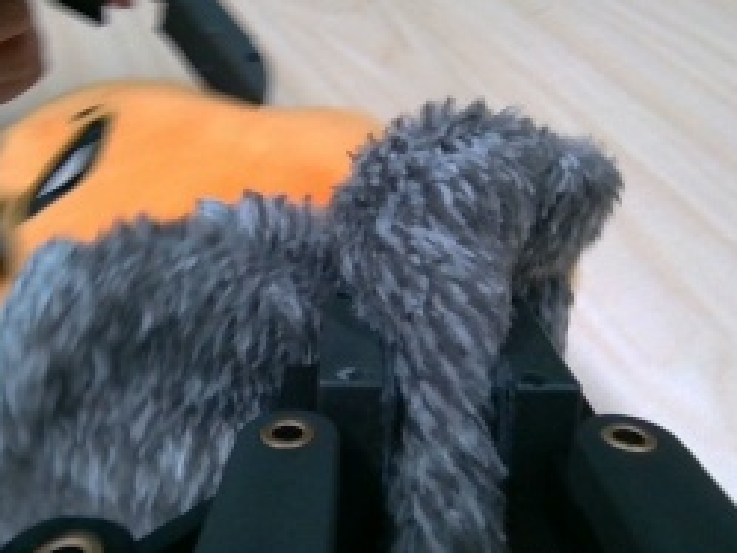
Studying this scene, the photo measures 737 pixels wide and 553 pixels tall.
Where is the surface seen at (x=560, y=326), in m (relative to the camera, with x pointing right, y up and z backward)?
(0.029, -0.008, -0.098)

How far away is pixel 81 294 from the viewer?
0.090m

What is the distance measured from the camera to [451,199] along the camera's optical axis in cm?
8.6

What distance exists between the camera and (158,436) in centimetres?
9.1

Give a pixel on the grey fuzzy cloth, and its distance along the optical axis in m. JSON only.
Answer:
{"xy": [424, 285], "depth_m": 0.082}

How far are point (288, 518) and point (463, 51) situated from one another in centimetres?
29.9

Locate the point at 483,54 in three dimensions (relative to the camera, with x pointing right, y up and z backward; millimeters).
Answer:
(56, 108, -315)

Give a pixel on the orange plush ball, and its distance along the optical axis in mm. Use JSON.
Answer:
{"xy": [173, 152], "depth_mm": 143}

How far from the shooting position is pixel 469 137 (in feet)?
0.295

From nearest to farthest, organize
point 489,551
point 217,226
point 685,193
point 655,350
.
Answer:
point 489,551, point 217,226, point 655,350, point 685,193

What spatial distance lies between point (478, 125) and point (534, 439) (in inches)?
1.74

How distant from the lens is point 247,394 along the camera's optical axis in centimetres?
9.2

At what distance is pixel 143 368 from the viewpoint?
3.62 inches

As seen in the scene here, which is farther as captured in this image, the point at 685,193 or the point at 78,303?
the point at 685,193

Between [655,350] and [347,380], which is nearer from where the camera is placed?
[347,380]

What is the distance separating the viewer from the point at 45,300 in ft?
0.292

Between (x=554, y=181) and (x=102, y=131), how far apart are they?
0.338ft

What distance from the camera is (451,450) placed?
0.245 feet

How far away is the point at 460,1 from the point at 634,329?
22.1cm
